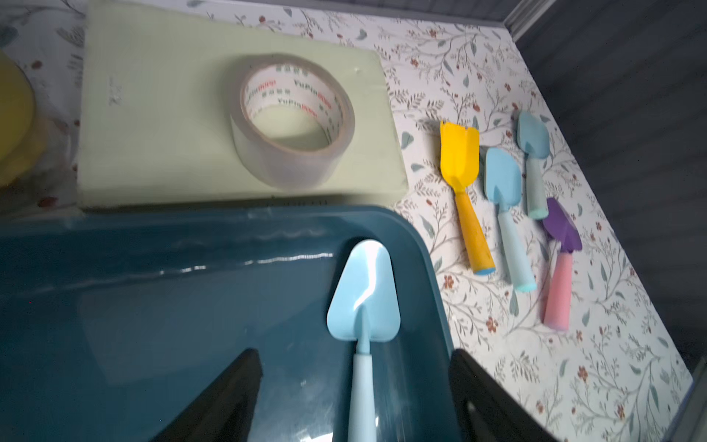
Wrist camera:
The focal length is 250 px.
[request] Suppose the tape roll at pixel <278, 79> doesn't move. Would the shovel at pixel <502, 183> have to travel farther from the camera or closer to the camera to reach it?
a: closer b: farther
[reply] a
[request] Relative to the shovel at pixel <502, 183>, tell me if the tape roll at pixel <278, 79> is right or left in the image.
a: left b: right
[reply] a
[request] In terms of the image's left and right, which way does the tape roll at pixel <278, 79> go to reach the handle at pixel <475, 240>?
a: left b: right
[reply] b
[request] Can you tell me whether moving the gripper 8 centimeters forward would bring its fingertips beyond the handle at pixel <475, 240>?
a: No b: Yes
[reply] a
